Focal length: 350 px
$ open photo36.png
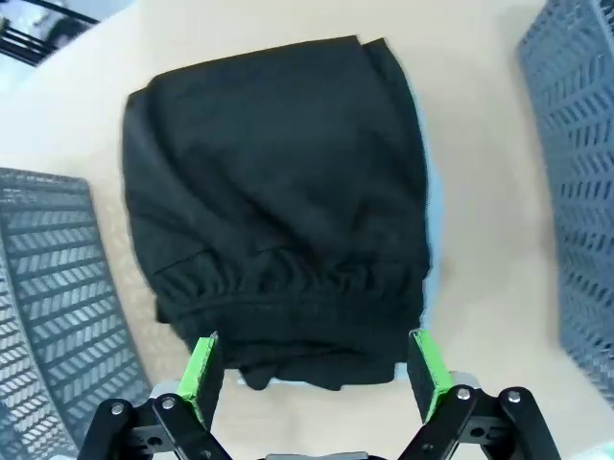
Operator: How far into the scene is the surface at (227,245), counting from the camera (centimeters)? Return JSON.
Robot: {"result_cm": 18.6}
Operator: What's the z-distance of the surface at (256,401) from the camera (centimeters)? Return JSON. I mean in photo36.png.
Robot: {"result_cm": 29.0}
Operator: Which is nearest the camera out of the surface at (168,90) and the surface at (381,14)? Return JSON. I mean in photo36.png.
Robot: {"result": "surface at (168,90)"}
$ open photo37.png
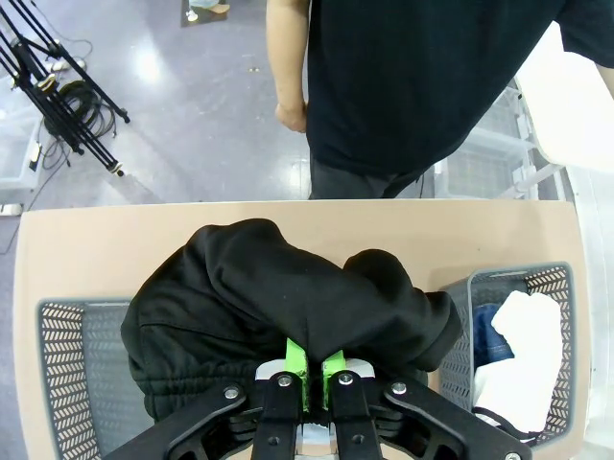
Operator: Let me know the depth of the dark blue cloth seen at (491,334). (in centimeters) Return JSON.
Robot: {"result_cm": 45.0}
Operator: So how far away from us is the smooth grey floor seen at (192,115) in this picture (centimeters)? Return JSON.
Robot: {"result_cm": 157.3}
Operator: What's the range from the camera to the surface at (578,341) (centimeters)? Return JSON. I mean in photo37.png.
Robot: {"result_cm": 55.0}
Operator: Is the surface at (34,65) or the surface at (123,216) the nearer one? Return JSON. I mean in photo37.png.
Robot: {"result": "surface at (123,216)"}
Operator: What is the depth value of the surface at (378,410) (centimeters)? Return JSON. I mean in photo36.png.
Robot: {"result_cm": 27.4}
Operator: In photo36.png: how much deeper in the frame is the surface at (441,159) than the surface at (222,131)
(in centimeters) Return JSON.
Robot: {"result_cm": 6.2}
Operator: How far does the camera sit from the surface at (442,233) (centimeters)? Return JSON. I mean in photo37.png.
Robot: {"result_cm": 58.3}
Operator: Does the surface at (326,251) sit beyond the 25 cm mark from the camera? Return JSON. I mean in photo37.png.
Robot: {"result": true}
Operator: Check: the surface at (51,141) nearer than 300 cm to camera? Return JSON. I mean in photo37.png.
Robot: {"result": true}
